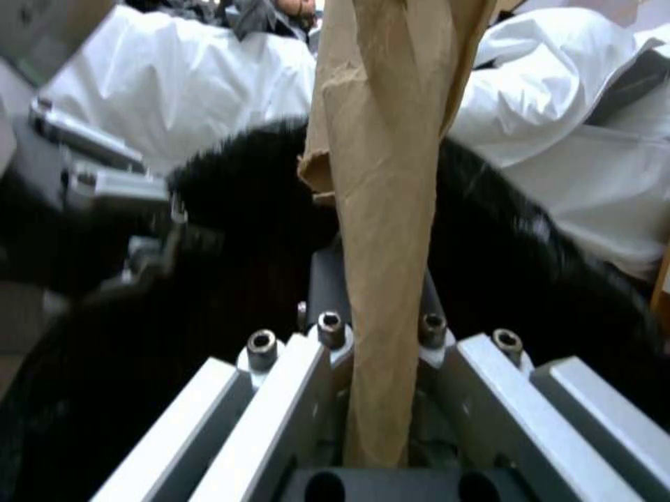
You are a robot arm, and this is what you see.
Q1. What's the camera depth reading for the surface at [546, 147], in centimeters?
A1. 63.3

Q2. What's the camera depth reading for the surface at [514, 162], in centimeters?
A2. 62.8

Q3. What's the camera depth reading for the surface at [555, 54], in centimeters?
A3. 68.6

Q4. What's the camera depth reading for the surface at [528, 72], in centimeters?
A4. 65.6

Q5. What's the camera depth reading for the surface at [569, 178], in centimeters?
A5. 67.7

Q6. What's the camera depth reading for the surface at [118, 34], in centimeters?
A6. 51.2

